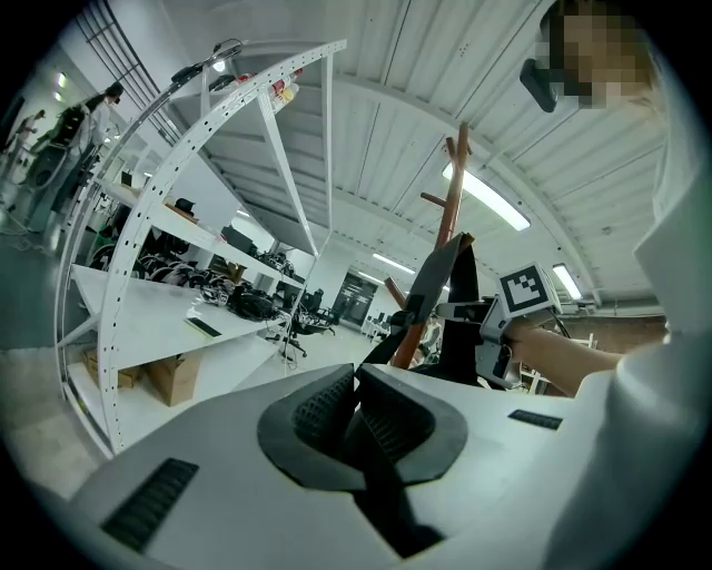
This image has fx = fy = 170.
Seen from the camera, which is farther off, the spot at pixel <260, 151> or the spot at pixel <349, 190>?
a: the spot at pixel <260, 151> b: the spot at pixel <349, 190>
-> b
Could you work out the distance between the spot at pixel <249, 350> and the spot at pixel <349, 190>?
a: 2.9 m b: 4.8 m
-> a
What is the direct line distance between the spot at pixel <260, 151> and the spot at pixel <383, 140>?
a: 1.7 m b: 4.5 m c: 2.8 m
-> a
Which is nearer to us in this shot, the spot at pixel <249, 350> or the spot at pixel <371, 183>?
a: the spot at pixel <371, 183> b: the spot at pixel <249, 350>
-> b
